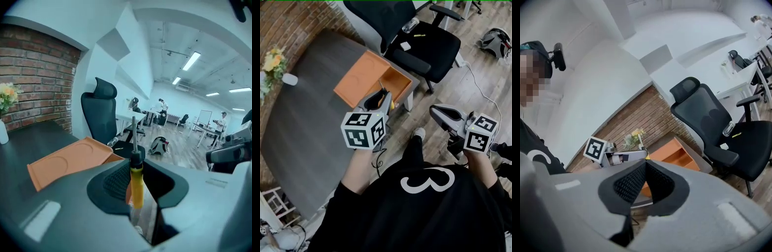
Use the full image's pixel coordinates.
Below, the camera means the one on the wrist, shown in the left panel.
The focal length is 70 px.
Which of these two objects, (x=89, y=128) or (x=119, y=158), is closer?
(x=119, y=158)

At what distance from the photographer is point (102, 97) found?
65.3cm

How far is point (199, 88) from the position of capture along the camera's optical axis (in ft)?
10.49

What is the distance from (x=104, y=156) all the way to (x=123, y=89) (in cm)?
157.5

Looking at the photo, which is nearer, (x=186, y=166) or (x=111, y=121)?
(x=111, y=121)

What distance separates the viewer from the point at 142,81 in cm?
207.2

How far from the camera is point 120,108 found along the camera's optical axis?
1599 millimetres

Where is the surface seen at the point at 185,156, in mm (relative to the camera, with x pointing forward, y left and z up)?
(1543, -1567, -848)

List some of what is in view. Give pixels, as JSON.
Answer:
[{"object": "screwdriver", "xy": [137, 184]}]

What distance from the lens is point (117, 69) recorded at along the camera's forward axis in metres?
0.96

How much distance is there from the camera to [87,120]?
0.51m

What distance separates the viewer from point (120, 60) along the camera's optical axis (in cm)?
83.2

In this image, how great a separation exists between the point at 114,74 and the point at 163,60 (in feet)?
10.39

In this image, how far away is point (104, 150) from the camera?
25.5 cm

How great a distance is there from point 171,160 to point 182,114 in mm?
4261

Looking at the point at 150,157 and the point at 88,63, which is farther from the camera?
the point at 150,157

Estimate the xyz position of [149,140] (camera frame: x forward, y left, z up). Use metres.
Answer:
(2.126, -0.694, -0.455)

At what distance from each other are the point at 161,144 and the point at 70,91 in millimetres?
1695
